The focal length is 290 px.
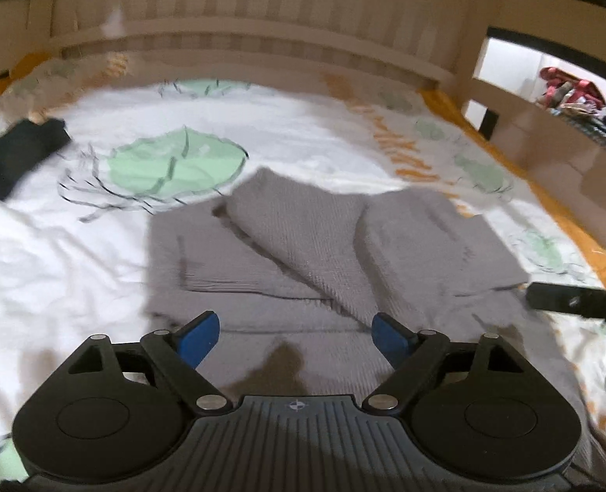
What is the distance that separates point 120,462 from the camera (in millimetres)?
35

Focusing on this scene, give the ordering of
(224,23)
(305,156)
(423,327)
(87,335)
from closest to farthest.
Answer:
(87,335) < (423,327) < (305,156) < (224,23)

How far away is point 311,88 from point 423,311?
0.819 meters

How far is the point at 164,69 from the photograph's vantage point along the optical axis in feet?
2.538

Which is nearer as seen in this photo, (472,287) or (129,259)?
(129,259)

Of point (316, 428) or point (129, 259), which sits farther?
point (129, 259)

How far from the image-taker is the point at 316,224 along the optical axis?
267 mm

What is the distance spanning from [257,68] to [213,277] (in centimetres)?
89.6

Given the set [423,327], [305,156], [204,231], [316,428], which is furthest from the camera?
[305,156]

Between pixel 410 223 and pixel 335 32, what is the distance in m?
1.010

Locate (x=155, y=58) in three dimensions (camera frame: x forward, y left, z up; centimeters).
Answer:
(81.2, 54.5, 70.3)

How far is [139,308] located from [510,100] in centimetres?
120.4

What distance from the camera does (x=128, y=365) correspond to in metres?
0.079

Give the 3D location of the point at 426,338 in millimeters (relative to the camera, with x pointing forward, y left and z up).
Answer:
(96, -45, -34)

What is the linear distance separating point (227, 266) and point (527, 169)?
3.301 ft

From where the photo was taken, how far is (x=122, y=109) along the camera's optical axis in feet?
1.592

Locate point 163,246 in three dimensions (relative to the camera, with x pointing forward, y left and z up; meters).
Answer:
(0.235, 0.123, 0.000)

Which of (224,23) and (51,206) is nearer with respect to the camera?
(51,206)

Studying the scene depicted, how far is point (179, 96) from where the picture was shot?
0.603 metres

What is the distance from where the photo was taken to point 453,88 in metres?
1.046

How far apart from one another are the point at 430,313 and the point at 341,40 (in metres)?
1.104

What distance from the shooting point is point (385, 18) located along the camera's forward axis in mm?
886

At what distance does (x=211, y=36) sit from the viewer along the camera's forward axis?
0.861m
